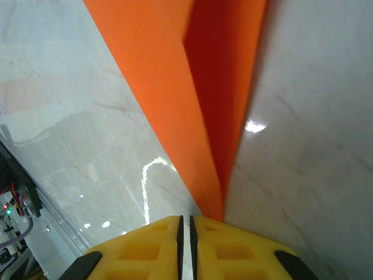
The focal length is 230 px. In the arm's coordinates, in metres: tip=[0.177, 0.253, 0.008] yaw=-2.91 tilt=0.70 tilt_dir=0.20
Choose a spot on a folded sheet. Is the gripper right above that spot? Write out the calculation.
Folded sheet: at (169, 87)
Going straight down, the gripper lands at: (192, 223)
Gap right in the image ≈ -0.008 m
Gap up in the image ≈ 0.055 m
Image right, in the arm's axes = (cos(yaw), sin(yaw)) = (cos(-2.91), sin(-2.91)) = (-0.973, -0.230)
Image up, in the arm's axes = (-sin(yaw), cos(yaw)) = (0.230, -0.973)
Move = gap right * image right + gap up * image up = -0.008 * (-0.973, -0.230) + 0.055 * (0.230, -0.973) = (0.020, -0.052) m
Target = tip + move = (0.177, 0.253) + (0.020, -0.052) = (0.197, 0.201) m
Length of the move = sqrt(0.020^2 + (-0.052)^2) = 0.056 m
Lined up (within 0.02 m)? 0.056 >= 0.02, so no
